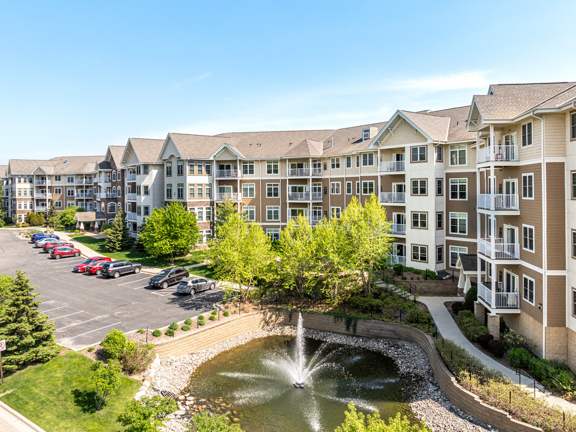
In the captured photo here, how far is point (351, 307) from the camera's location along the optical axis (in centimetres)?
2788

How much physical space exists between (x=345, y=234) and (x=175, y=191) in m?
25.5

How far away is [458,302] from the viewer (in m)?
27.4

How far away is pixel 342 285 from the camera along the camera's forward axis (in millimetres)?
29628

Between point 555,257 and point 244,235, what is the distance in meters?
19.4

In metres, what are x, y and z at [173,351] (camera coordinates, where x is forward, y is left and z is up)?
(21.92, 6.65, -7.86)

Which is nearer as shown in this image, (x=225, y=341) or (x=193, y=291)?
(x=225, y=341)

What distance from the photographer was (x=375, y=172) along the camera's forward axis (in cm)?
3832

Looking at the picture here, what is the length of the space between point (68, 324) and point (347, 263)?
19256mm

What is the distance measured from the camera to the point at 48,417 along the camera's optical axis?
50.2 feet

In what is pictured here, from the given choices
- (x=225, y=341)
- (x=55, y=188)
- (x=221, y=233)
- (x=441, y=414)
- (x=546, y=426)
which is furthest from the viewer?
(x=55, y=188)

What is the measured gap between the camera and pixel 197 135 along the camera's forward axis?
4796 cm

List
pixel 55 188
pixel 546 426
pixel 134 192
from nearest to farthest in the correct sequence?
pixel 546 426 < pixel 134 192 < pixel 55 188

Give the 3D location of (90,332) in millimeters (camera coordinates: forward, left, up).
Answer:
(22795, 11994, -7076)

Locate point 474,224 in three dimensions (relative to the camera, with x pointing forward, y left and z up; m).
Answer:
(32.19, -15.75, -0.74)

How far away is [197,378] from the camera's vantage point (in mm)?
20134

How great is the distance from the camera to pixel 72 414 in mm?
15534

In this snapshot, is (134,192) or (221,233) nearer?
(221,233)

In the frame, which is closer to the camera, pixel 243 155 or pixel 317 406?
pixel 317 406

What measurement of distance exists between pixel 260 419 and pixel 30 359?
11693 mm

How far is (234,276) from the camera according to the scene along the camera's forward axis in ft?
91.7

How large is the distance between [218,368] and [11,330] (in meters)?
10.4

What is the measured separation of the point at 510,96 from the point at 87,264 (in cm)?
3865
